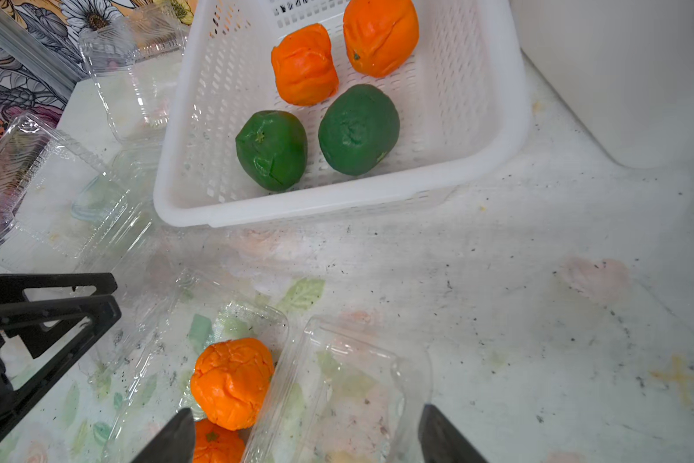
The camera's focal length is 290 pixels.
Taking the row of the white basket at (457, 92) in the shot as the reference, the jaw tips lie below it.
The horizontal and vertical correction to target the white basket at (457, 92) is 4.7 inches right and 3.5 inches up.
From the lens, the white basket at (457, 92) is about 9.3 inches away.
